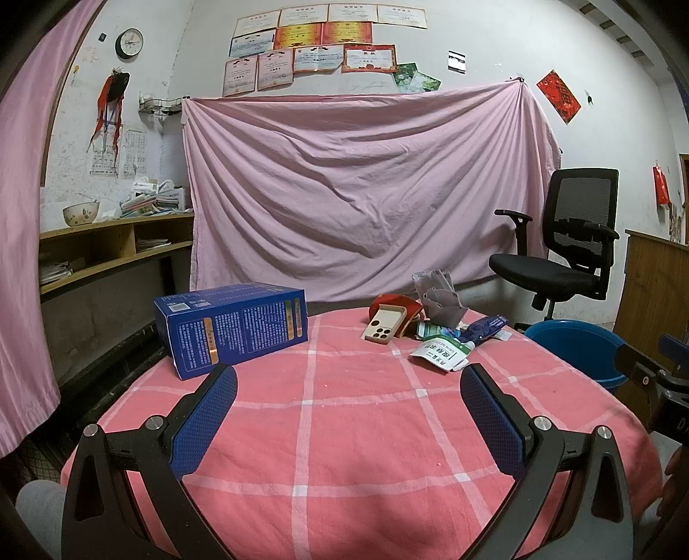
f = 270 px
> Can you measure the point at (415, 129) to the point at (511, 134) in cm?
56.5 centimetres
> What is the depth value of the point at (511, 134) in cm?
103.0 centimetres
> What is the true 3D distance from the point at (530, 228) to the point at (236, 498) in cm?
152.0 centimetres
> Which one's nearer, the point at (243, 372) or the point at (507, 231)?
the point at (243, 372)
